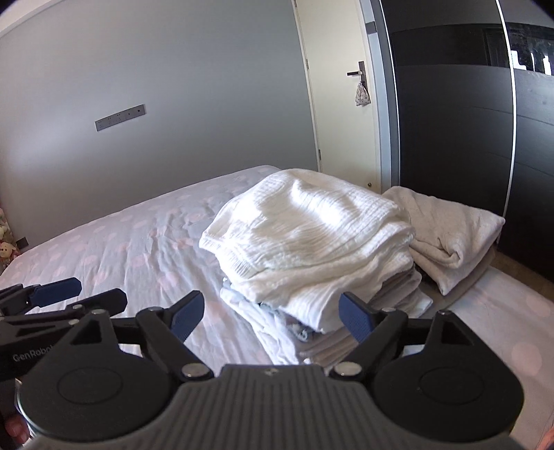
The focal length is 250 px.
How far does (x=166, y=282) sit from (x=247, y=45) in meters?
2.03

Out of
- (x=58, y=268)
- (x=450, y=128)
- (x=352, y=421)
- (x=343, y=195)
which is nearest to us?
(x=352, y=421)

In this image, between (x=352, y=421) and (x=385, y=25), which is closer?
(x=352, y=421)

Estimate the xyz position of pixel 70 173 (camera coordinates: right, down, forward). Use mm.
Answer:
(-1645, -463, 1585)

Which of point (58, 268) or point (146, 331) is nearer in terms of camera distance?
point (146, 331)

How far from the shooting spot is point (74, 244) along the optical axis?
912 millimetres

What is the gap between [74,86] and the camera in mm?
1342

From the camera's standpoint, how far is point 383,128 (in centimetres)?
152.6

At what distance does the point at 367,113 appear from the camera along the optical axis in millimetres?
1596

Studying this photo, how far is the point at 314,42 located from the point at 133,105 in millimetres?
1554

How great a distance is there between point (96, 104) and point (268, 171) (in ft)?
5.04

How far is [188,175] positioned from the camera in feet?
6.55

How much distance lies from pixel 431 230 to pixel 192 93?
6.449ft

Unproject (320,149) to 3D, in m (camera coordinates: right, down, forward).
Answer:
(0.443, -0.763, 2.311)

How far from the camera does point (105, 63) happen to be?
1.38 meters

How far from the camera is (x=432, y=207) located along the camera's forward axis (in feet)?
1.54

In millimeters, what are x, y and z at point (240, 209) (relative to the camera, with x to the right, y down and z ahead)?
(-50, -32, 393)

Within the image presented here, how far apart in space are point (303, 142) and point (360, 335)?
2.34 m

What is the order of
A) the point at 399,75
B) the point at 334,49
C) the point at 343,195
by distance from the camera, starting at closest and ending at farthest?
the point at 343,195 < the point at 399,75 < the point at 334,49

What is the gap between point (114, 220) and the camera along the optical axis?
42.89 inches

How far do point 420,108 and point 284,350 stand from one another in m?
1.55

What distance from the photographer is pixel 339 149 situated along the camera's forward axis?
205.8cm
